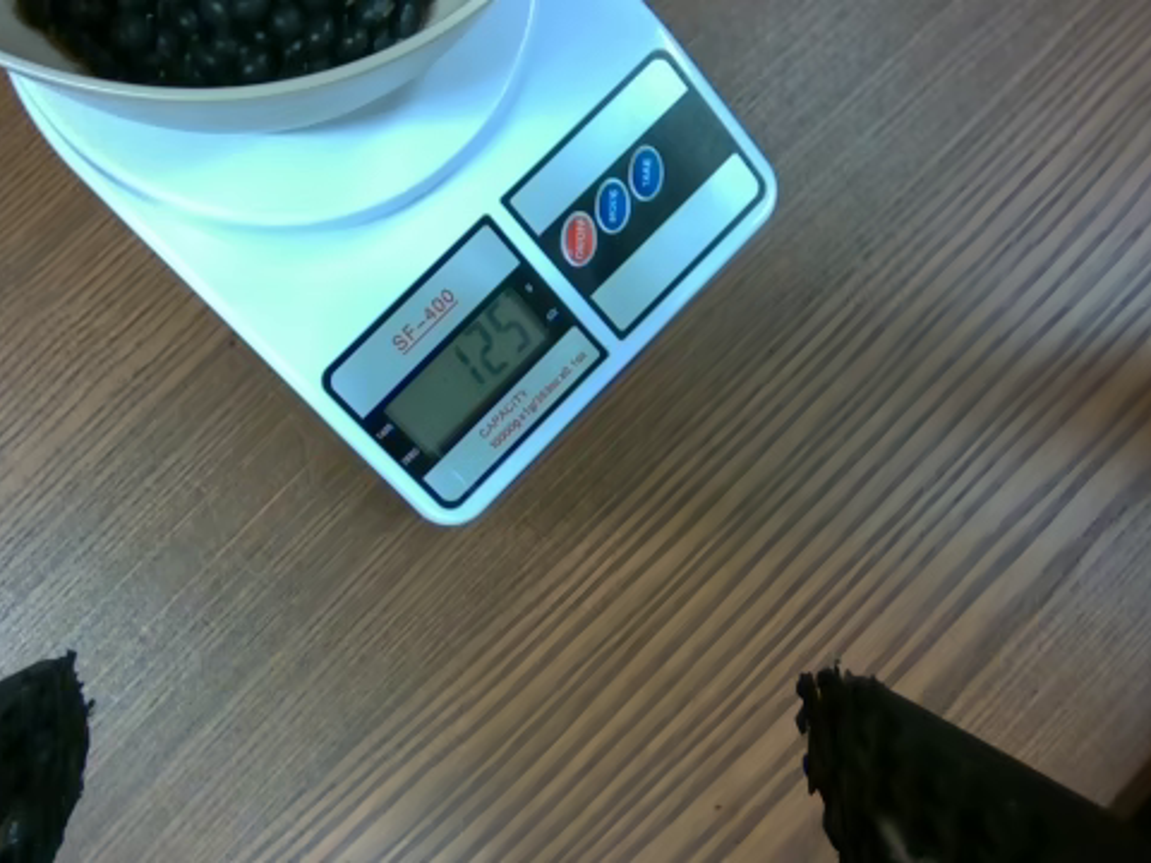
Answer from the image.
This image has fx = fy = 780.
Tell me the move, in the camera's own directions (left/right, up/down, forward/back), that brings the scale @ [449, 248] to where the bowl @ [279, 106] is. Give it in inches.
1.2 inches left, 0.3 inches up, 3.0 inches back
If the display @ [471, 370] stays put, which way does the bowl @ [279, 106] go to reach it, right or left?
Right
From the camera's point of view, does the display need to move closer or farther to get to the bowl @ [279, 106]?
Closer
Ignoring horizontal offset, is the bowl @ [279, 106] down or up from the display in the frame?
Up
